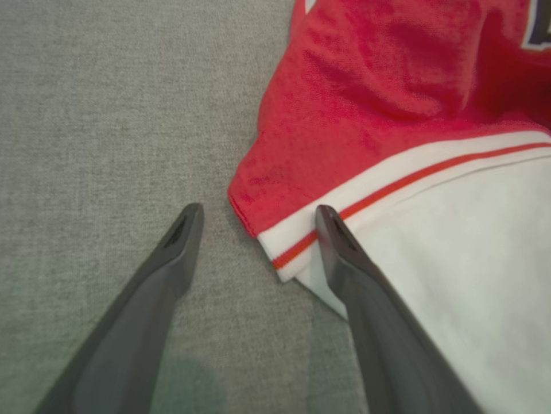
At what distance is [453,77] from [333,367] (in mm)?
126

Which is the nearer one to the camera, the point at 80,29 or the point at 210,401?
the point at 210,401

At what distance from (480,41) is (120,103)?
0.15 metres

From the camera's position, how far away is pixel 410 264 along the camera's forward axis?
106 mm

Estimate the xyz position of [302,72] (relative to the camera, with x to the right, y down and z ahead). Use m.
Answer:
(0.010, -0.053, 0.109)

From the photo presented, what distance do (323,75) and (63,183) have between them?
0.347 feet

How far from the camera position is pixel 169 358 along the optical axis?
79 millimetres

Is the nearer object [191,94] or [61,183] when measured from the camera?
[61,183]

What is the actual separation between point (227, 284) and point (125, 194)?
0.05m

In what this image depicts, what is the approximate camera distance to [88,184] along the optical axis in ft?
0.30

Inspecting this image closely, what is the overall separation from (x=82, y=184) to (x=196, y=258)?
0.05 meters

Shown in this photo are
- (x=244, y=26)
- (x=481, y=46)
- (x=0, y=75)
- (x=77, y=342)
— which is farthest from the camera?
(x=244, y=26)

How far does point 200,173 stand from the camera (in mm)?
105

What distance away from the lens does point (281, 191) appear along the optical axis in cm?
10.8

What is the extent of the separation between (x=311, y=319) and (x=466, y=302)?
5.5cm

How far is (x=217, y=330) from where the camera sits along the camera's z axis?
8.6 centimetres

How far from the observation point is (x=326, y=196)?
0.367 ft

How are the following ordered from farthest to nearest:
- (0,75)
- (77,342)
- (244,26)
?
(244,26), (0,75), (77,342)

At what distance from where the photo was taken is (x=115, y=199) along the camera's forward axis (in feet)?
0.30

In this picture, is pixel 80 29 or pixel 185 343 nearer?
pixel 185 343

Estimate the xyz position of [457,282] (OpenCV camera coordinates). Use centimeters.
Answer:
(6.5, 2.7, 10.6)

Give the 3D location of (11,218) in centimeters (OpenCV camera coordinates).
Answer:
(-8.5, 0.4, 8.0)

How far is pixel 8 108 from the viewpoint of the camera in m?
0.10
